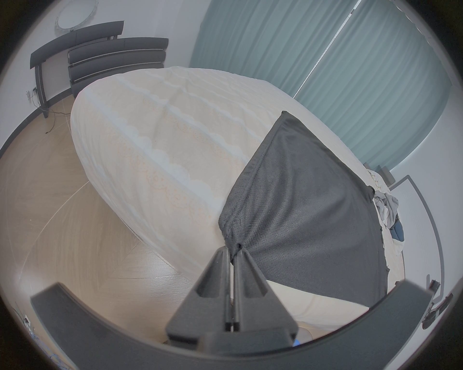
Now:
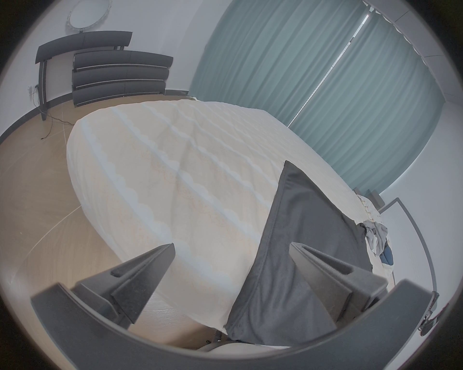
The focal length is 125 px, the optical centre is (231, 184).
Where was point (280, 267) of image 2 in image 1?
[273, 190]
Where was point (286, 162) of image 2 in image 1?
[284, 111]
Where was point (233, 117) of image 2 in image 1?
[229, 79]
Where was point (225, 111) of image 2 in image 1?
[221, 75]
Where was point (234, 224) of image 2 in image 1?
[219, 144]
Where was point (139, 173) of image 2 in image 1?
[131, 107]
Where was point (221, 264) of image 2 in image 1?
[199, 174]
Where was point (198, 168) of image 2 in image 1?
[187, 104]
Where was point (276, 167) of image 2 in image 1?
[273, 116]
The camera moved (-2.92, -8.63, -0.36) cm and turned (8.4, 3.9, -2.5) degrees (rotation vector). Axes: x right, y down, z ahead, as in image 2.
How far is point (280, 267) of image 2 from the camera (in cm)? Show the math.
Same point in image 1: (273, 190)
Lens distortion: too large to triangulate
Depth ~ 15.2 cm
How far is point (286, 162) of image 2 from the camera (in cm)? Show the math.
Same point in image 1: (284, 111)
Lens distortion: too large to triangulate
Depth ~ 37.5 cm
